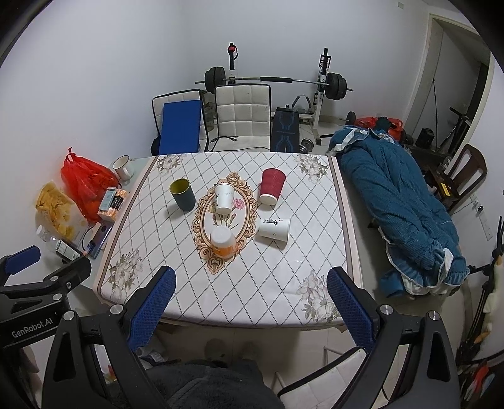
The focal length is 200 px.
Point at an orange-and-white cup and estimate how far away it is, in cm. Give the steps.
Location: (223, 240)
Edges: (212, 245), (235, 238)
Size in the image = √((235 − 212)² + (245 − 238)²) = 24 px
Physical size ≈ 6.6 cm
Distance = focal length × physical size / size in the image = 200 × 6.6 / 24 = 55.0 cm
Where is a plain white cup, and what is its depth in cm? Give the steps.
Location: (275, 229)
Edges: (259, 225), (288, 230)
Size in the image = √((288 − 259)² + (230 − 225)²) = 29 px
Physical size ≈ 9.0 cm
Distance = focal length × physical size / size in the image = 200 × 9.0 / 29 = 62.1 cm
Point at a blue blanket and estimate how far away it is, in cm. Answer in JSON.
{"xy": [396, 183], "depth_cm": 121.4}
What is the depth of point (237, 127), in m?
1.403
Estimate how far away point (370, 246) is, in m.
1.330
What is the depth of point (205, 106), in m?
2.070
